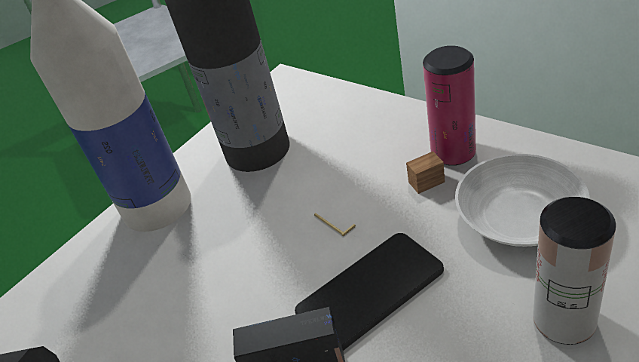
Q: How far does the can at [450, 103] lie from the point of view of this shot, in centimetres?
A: 66.1 cm.
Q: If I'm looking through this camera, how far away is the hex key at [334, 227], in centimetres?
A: 68.4 cm.
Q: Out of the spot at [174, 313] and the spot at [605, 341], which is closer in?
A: The spot at [605, 341].
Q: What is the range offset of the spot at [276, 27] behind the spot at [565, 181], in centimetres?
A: 224.8 cm.
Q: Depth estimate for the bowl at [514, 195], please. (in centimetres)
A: 66.8 cm.
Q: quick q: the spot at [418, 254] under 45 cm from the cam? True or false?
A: False.
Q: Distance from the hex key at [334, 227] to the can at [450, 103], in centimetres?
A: 18.4 cm.
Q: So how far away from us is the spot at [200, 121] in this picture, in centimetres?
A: 244.4 cm.
